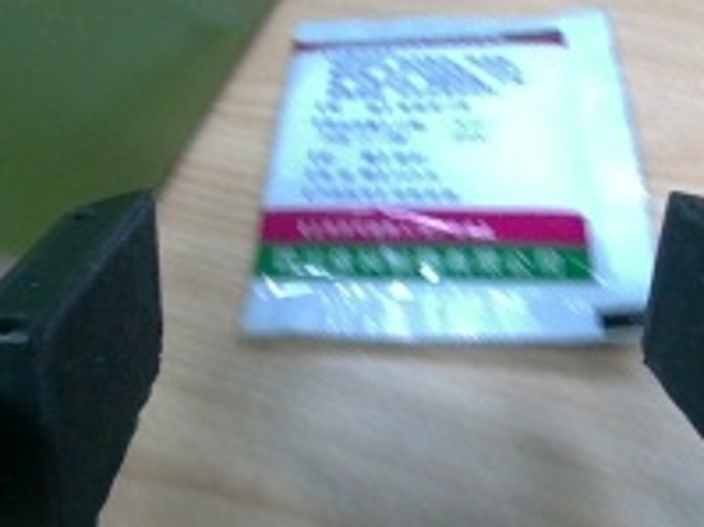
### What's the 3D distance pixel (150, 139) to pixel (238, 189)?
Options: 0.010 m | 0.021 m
0.021 m

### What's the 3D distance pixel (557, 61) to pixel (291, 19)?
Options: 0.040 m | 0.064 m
0.064 m

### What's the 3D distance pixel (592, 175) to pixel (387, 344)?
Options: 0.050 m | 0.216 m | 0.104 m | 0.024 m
0.050 m

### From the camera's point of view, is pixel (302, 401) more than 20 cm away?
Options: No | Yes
No

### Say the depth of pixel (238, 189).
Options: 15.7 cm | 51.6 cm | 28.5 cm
15.7 cm

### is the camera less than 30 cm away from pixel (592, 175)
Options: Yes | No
Yes

